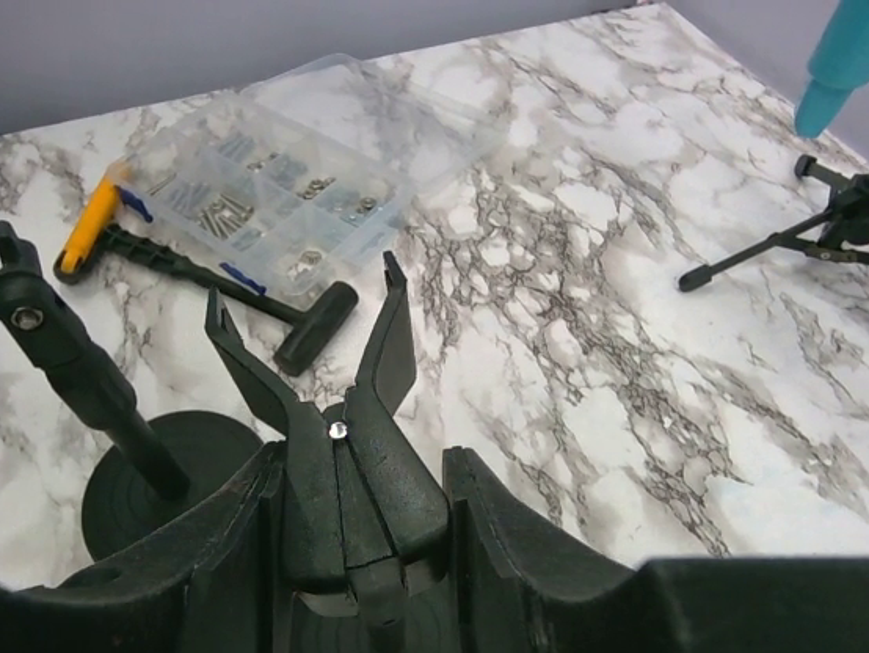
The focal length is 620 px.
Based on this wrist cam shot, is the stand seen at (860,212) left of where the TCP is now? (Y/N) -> N
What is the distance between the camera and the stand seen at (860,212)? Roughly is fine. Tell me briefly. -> 402 millimetres from the camera.
